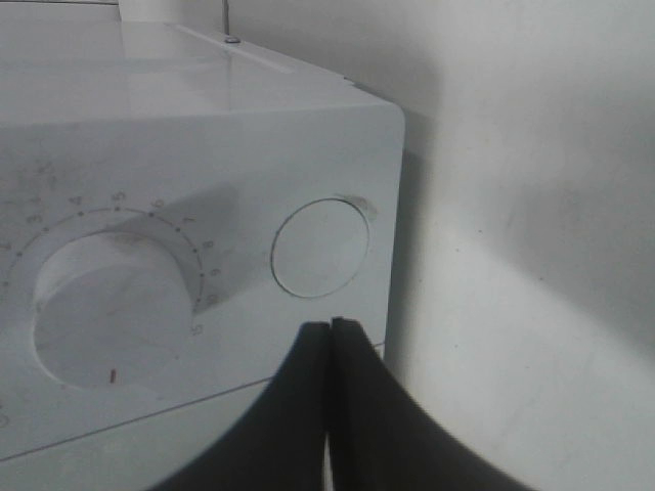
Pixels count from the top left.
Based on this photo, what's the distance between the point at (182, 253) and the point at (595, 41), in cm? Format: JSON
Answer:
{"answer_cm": 11.6}
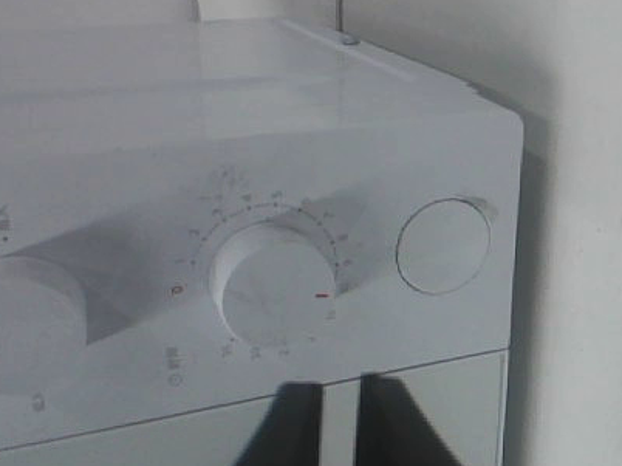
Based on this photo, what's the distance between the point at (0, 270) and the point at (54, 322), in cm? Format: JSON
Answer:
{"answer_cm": 2.0}
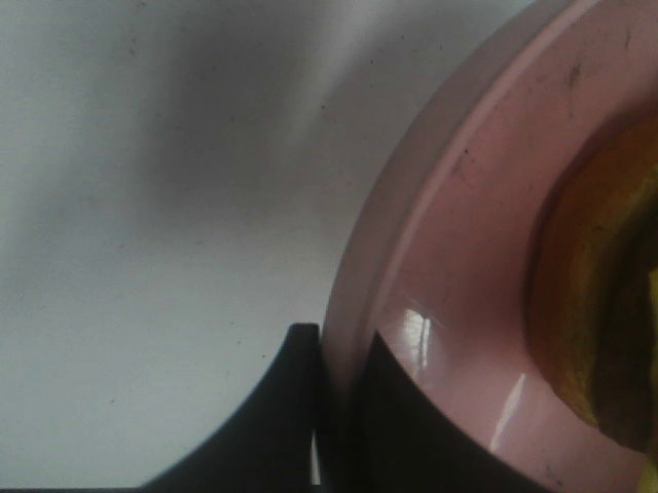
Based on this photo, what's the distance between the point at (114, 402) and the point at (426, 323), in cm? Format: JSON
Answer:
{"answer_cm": 14.1}
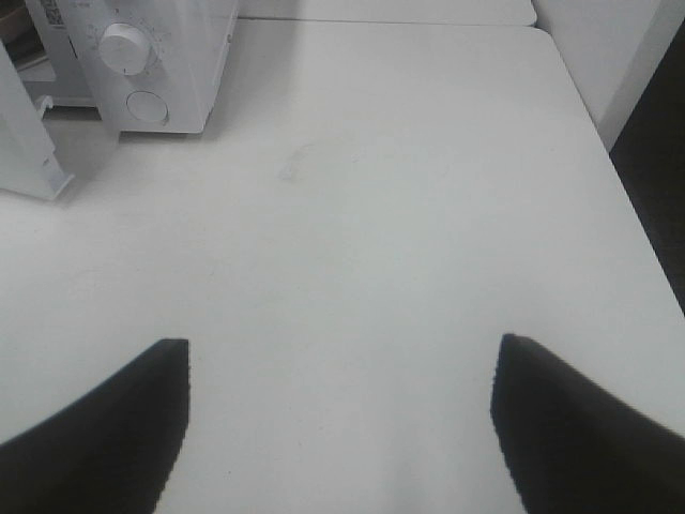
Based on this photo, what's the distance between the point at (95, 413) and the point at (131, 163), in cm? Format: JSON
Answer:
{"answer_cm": 46.5}
